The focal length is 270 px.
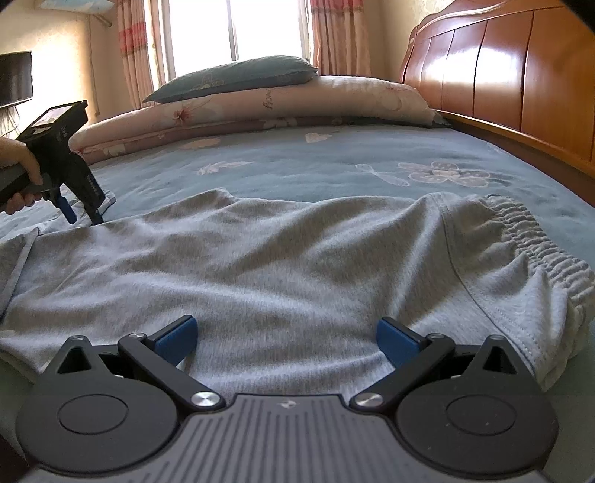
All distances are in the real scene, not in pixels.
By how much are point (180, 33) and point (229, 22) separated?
1.690ft

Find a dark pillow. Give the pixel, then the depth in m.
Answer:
(238,76), 0.870 m

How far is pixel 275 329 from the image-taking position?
0.488ft

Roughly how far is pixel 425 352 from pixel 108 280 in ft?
0.79

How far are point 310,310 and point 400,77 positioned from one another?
175.0 centimetres

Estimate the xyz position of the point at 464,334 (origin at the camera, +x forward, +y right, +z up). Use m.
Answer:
(0.114, 0.087, -0.039)

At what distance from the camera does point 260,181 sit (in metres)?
0.39

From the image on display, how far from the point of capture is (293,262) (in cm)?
20.2

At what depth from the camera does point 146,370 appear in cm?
6.5

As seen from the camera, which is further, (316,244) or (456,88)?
(456,88)

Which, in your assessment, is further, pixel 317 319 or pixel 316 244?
pixel 316 244

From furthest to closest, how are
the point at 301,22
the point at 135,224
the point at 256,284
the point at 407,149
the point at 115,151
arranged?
1. the point at 301,22
2. the point at 115,151
3. the point at 407,149
4. the point at 135,224
5. the point at 256,284

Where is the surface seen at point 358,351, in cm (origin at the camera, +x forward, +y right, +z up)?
(13.2, 3.6, -4.9)

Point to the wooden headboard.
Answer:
(521,74)

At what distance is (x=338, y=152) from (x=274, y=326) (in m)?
0.45

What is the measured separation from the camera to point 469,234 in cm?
16.0

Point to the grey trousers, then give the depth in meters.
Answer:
(298, 268), 0.197 meters

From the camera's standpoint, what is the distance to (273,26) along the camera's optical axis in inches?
75.99

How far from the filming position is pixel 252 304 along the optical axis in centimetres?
16.6

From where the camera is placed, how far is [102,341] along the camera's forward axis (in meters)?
0.15
